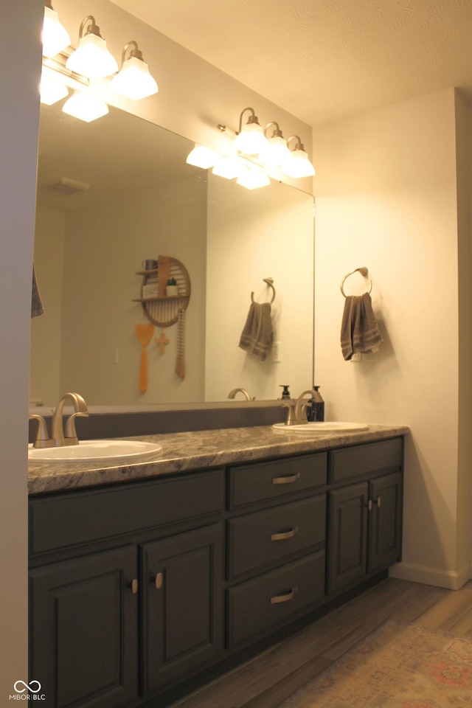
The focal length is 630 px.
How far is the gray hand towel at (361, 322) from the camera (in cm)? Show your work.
Edges: (351, 295), (363, 354)
Real span ≈ 29.1 cm
Span in pixels = √((363 - 351)² + (354 - 295)²) = 60 px
Distance = focal length × real span / span in pixels = 630 × 29.1 / 60 = 305.6 cm
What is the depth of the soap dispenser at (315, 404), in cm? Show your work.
Edges: (315, 385), (315, 422)
Real span ≈ 18.7 cm
Span in pixels = 422 - 385 = 37 px
Distance = focal length × real span / span in pixels = 630 × 18.7 / 37 = 318.4 cm
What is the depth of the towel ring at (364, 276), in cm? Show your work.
Edges: (339, 286), (372, 286)
Real span ≈ 16.3 cm
Span in pixels = 372 - 339 = 33 px
Distance = focal length × real span / span in pixels = 630 × 16.3 / 33 = 311.2 cm
